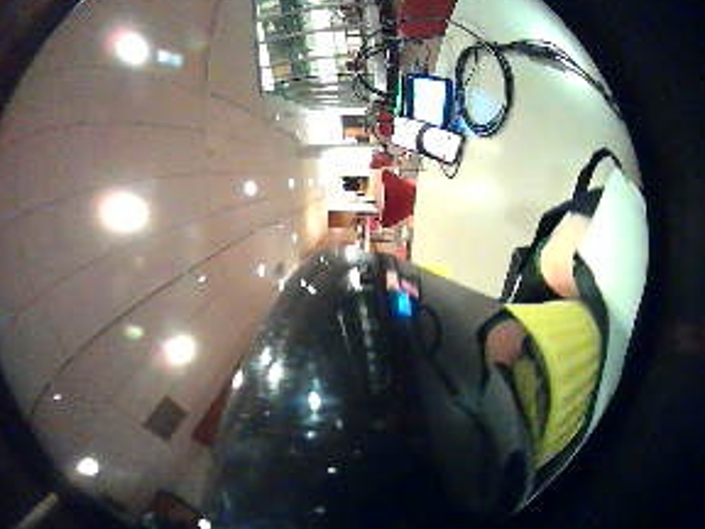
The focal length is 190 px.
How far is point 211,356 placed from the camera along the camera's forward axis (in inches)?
87.15

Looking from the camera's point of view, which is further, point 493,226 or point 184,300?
point 184,300

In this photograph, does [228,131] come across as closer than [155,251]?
No

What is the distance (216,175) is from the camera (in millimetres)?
1918

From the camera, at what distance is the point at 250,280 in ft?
10.40

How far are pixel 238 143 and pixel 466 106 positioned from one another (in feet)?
10.29

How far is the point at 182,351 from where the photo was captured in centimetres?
166.6

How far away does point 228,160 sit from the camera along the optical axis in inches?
81.90

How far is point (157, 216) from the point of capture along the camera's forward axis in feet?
3.96

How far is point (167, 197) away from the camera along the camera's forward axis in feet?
4.19

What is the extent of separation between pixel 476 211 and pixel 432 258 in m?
0.21

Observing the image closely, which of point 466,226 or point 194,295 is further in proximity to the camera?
point 194,295

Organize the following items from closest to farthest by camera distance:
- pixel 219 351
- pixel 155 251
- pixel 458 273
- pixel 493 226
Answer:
pixel 493 226 < pixel 458 273 < pixel 155 251 < pixel 219 351

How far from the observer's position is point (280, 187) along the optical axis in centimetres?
373.6

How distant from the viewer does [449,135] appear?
0.30 m

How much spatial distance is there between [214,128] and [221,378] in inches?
150.03

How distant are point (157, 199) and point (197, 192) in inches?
21.99

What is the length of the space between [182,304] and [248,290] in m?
1.45

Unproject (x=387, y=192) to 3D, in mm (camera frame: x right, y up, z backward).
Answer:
(272, 526, -1338)

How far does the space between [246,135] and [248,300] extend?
2896 millimetres

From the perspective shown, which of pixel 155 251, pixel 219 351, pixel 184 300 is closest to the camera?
pixel 155 251

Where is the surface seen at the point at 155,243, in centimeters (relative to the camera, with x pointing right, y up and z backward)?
(-191.8, 15.2, -123.5)

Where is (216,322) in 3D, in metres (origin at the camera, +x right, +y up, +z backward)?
(-1.960, -0.913, -2.313)
